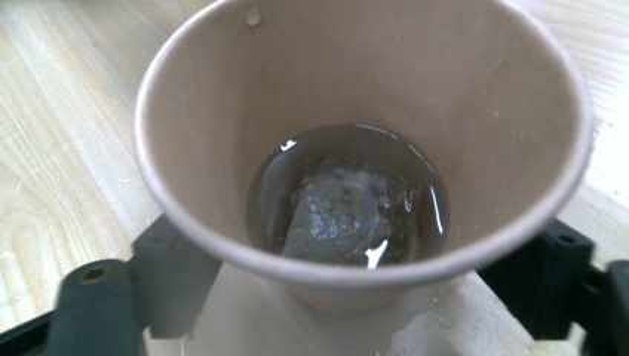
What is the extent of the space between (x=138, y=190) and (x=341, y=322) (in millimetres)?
107

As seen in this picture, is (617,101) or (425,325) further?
(617,101)

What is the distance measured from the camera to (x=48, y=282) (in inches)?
4.97

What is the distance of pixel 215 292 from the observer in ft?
0.393

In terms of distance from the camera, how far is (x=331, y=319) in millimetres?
111

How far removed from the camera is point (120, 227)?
13.7 centimetres

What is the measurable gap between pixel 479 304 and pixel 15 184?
0.687 ft

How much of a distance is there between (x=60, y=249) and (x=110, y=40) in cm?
15.1

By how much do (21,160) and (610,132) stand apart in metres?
0.283

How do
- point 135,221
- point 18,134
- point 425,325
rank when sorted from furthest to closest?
point 18,134 > point 135,221 > point 425,325

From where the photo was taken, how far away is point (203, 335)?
11.3 cm

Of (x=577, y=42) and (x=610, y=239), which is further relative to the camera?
(x=577, y=42)

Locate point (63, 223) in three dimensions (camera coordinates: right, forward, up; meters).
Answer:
(-0.110, 0.141, -0.020)

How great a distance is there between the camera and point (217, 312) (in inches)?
4.58

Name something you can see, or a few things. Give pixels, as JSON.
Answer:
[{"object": "cup", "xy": [356, 89]}, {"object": "soggy tea bag", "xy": [337, 212]}]

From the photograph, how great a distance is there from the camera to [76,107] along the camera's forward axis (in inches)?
7.14

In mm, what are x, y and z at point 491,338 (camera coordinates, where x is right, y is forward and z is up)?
(58, 104, -53)

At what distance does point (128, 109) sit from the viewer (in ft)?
0.583
